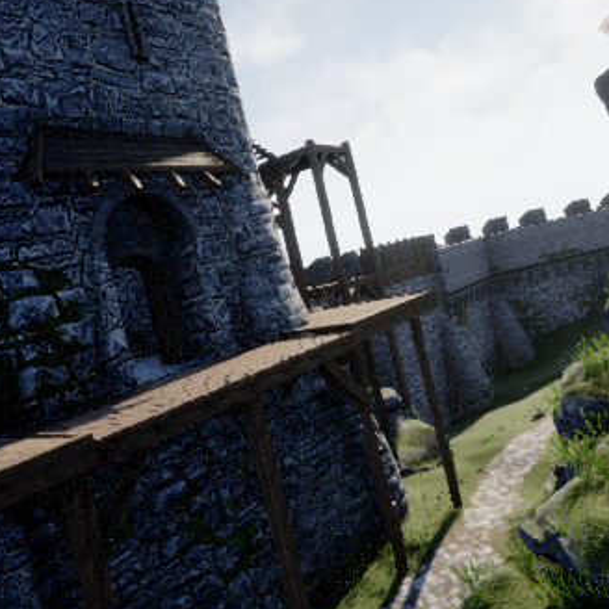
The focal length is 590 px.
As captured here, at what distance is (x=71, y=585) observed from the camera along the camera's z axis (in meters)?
9.76

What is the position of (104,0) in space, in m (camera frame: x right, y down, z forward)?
(-4.73, -7.16, 13.11)

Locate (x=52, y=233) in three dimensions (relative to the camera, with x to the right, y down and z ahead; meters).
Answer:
(-5.02, -1.42, 11.15)

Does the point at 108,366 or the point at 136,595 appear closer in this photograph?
the point at 136,595

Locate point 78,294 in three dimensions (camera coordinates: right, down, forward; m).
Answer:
(-4.58, -0.21, 11.46)

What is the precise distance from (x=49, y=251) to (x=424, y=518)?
12318 mm

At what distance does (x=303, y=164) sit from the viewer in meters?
26.7

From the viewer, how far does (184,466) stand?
1242 cm

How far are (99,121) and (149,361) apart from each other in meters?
7.28

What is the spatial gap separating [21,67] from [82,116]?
1.55m

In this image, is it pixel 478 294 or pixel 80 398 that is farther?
pixel 478 294

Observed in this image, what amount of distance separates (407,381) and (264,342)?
53.1 feet

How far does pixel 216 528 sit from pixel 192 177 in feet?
27.0

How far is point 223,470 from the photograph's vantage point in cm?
1329

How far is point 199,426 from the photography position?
514 inches

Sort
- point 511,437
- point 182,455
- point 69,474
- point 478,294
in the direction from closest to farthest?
point 69,474, point 182,455, point 511,437, point 478,294

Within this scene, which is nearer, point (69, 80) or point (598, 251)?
point (69, 80)

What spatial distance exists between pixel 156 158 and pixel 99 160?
1685mm

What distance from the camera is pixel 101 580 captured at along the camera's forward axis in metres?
7.88

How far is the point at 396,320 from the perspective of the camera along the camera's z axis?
636 inches

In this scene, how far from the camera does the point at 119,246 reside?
1350 centimetres

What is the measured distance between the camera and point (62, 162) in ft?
35.6

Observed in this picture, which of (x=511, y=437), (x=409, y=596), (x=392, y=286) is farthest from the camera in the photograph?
(x=392, y=286)
